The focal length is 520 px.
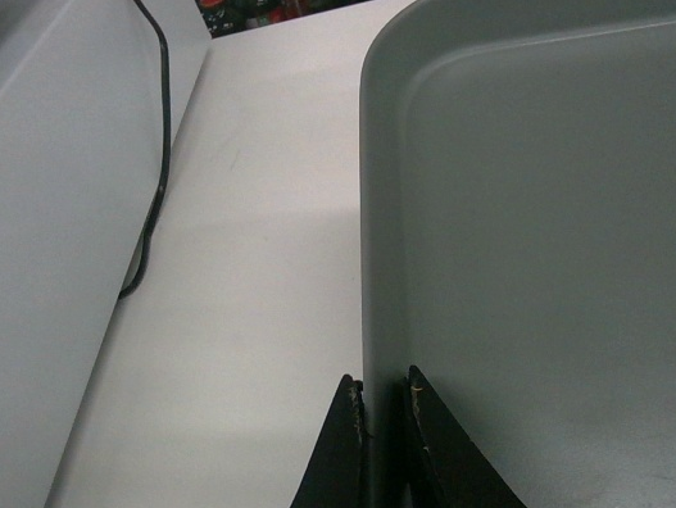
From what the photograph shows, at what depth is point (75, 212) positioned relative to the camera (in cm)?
22.8

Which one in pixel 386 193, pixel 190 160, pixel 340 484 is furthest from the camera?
pixel 190 160

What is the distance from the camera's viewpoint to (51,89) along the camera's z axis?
0.232 m

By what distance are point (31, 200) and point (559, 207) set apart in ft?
0.633

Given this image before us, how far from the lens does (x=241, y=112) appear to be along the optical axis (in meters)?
0.370

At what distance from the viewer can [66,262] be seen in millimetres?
222

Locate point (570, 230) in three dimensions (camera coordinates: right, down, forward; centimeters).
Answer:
(5.2, -0.5, 11.8)

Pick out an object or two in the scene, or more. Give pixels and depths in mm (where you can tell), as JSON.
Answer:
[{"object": "raised white block", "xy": [12, 214]}, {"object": "black cable", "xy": [167, 122]}, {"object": "counter", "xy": [268, 276], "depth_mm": 268}, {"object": "tray", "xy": [549, 214], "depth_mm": 121}]

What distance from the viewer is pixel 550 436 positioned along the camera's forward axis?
0.311ft

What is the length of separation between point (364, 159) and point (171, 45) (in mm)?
262

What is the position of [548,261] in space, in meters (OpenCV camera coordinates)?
(0.046, 0.001, 0.115)

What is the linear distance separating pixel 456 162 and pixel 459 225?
1.9cm

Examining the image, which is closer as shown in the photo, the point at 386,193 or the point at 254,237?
the point at 386,193

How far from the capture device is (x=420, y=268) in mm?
121

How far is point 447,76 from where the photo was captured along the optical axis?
152 millimetres

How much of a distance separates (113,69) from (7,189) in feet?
0.317

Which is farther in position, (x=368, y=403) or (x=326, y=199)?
(x=326, y=199)

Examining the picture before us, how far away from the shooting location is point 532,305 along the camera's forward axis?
0.110 meters
